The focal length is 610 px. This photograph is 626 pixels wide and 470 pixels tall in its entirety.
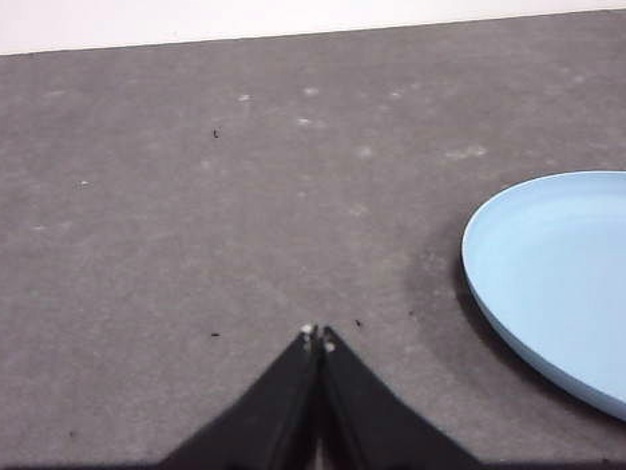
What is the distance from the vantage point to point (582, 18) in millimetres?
759

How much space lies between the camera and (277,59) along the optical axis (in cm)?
66.9

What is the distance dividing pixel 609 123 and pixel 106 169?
1.331 ft

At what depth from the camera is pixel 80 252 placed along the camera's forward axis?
0.37 m

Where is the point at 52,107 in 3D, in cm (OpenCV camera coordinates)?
(-24.1, -11.8, 56.6)

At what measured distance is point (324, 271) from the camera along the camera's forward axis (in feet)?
1.14

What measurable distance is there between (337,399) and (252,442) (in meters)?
0.02

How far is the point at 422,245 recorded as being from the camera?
36.6cm

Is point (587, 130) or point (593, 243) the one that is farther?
point (587, 130)

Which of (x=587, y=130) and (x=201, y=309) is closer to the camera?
(x=201, y=309)

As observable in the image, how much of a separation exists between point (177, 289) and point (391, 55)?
432mm

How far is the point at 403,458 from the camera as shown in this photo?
0.08 metres

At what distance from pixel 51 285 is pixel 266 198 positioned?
5.76 inches

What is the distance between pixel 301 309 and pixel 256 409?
22.8 cm

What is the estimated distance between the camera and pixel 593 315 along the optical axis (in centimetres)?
30.3

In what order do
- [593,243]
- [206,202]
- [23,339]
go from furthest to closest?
[206,202] > [593,243] > [23,339]

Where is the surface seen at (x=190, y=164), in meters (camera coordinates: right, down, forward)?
(-0.093, -0.054, 0.463)

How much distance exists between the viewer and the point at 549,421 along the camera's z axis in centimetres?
25.7

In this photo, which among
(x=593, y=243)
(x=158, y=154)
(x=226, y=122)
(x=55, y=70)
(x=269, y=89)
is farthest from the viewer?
(x=55, y=70)

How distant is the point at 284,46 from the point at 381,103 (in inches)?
8.16

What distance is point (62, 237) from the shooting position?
0.38 metres

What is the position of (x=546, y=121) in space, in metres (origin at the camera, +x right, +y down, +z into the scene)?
(0.197, -0.096, 0.511)

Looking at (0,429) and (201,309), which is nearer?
(0,429)
